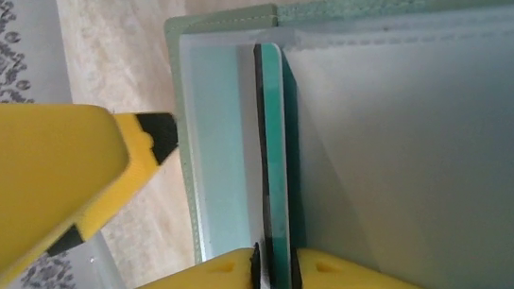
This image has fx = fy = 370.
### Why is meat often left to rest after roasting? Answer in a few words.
To help it keep its juices

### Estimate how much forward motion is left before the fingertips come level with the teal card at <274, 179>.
It's 0.011 m.

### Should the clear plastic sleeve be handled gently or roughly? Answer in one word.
Gently

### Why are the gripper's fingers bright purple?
They aren't purple; they're yellow.

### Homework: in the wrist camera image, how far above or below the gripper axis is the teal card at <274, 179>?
You need 0.019 m up.

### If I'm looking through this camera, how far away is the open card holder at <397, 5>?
Around 0.069 m.

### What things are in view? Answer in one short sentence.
There is a green holder with clear plastic sleeves, a thin teal card-like piece, yellow gripper parts, a mottled beige surface and a grey patterned area.

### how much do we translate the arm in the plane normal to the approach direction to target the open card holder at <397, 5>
Roughly 0.022 m to the right and 0.063 m up.

